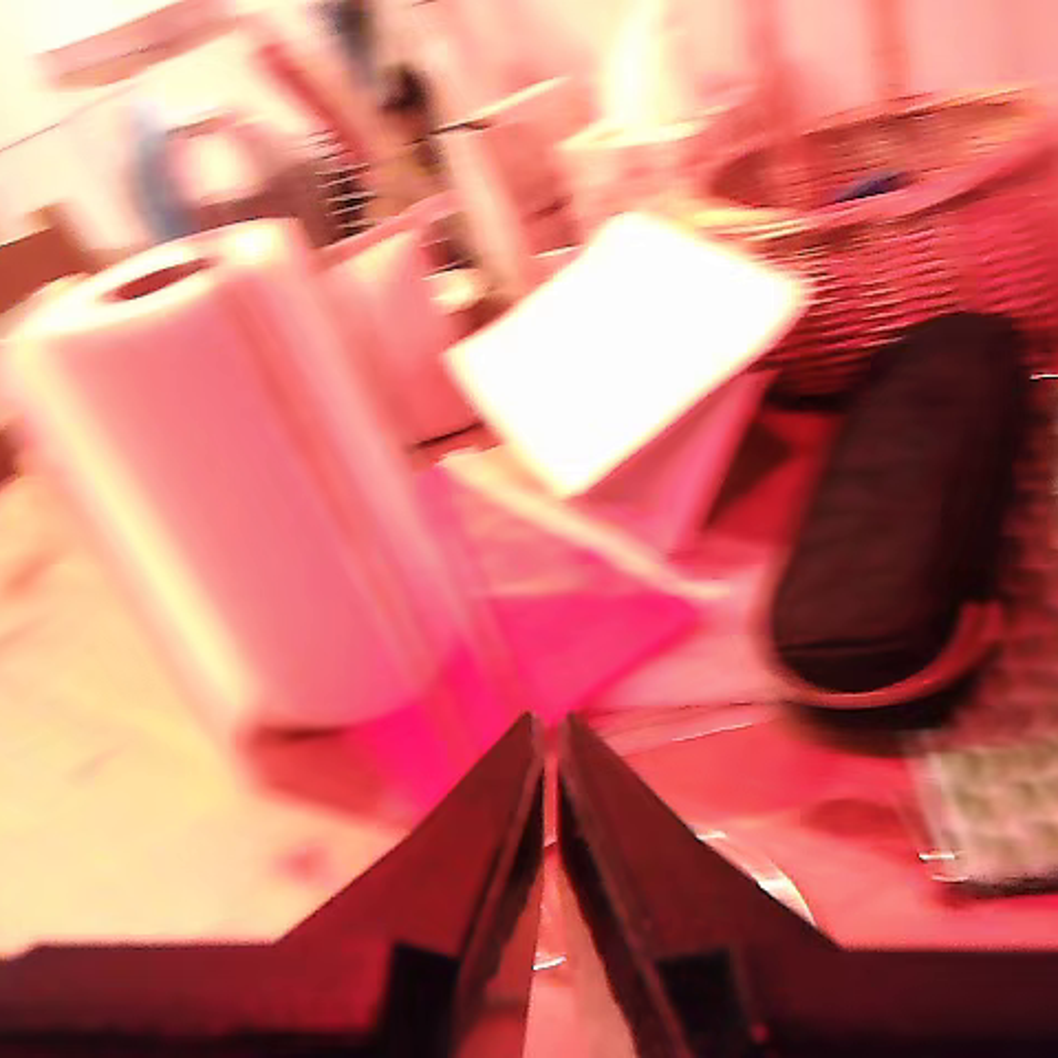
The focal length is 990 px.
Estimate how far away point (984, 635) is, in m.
0.365
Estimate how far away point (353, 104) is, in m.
0.816
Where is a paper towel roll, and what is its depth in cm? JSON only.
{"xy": [181, 391], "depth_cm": 37.0}
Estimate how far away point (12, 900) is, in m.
0.449
